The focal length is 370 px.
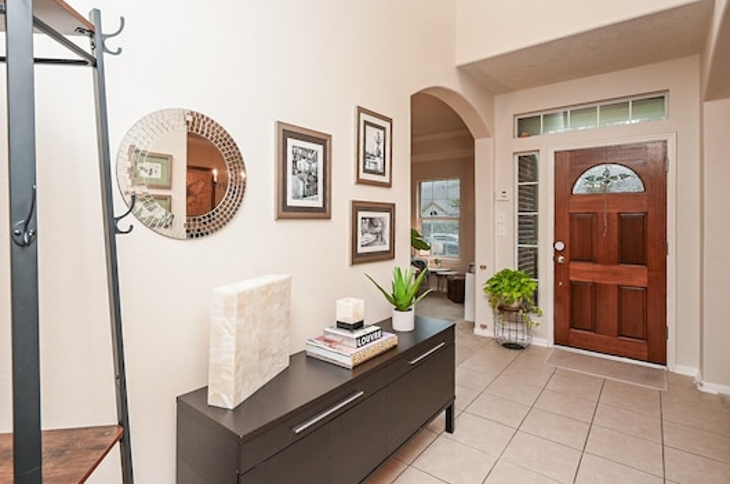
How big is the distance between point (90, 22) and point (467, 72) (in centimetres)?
348

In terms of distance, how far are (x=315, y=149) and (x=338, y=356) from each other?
44.5 inches

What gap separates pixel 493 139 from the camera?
14.8 feet

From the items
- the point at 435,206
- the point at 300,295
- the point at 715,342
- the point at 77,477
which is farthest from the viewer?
the point at 435,206

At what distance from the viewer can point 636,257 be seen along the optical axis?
386cm

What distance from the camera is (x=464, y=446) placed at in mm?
2446

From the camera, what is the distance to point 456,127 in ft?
22.5

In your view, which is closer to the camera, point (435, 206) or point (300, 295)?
point (300, 295)

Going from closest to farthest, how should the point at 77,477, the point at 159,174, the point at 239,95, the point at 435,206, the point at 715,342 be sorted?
the point at 77,477 < the point at 159,174 < the point at 239,95 < the point at 715,342 < the point at 435,206

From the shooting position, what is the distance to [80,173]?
126cm

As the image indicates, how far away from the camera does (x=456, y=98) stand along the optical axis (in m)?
3.76

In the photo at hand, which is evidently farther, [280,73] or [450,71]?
[450,71]

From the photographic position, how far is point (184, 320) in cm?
156

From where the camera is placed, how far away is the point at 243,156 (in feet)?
5.74

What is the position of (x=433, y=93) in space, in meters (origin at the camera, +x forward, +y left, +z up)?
(3.47, -0.63, 1.39)

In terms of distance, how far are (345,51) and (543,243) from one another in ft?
10.4

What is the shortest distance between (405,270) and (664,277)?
2.70 metres

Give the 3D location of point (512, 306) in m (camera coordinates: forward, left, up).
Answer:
(4.22, -1.61, -0.71)

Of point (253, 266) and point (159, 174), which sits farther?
point (253, 266)

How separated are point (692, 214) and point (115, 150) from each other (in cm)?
457

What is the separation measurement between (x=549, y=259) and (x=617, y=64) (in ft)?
6.71

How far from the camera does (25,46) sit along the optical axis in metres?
0.70

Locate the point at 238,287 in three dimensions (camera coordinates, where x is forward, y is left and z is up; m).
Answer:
(1.42, 0.49, -0.17)
